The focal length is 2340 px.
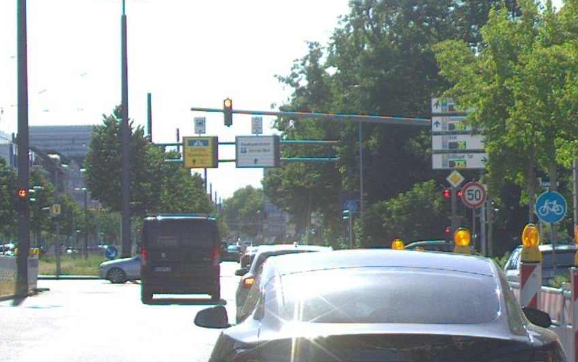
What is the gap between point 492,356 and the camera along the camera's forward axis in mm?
11091

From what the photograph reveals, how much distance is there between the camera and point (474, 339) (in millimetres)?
11316

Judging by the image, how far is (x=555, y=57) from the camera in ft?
141

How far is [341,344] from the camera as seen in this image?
11249mm

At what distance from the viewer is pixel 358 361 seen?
1108cm

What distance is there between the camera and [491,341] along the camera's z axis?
1128cm
